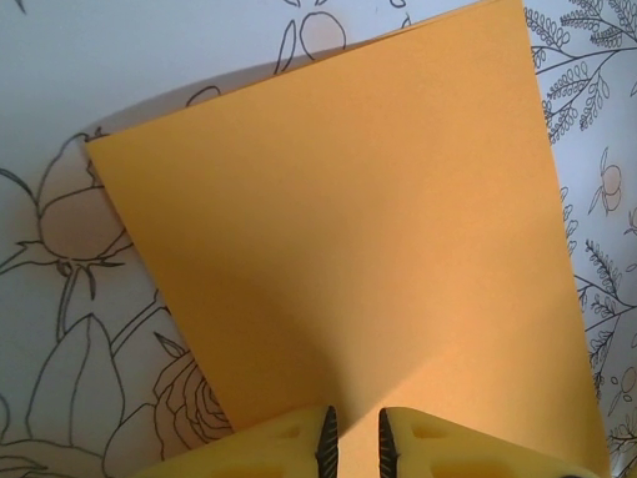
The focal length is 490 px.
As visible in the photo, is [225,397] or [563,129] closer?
[225,397]

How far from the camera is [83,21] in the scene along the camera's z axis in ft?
0.225

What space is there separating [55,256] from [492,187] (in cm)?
8.8

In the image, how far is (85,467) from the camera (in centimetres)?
7.5

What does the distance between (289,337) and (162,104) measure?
4.5cm

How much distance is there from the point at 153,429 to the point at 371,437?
0.046m

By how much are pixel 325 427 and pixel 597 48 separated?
119 millimetres

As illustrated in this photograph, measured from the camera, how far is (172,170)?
0.076 meters

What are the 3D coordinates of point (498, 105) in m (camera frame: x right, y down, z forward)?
(0.041, -0.031, 0.109)

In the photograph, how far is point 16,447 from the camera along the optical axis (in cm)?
7.0

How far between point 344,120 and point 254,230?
0.086 ft

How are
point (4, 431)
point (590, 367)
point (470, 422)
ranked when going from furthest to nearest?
point (590, 367)
point (470, 422)
point (4, 431)

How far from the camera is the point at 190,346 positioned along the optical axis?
0.081 m

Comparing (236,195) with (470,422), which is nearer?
(236,195)

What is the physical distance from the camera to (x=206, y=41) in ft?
0.252

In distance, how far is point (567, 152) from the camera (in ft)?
0.406

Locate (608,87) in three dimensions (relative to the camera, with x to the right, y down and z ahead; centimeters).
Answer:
(8.0, -4.2, 13.0)

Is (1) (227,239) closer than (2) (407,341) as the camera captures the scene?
Yes

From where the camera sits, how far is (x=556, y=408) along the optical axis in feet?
0.443

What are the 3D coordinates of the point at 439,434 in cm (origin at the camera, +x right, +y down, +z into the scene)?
(1.9, 3.1, 7.5)

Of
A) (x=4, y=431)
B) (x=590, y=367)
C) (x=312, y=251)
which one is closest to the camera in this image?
(x=4, y=431)

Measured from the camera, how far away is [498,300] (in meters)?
0.117

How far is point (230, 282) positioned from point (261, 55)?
1.49 inches
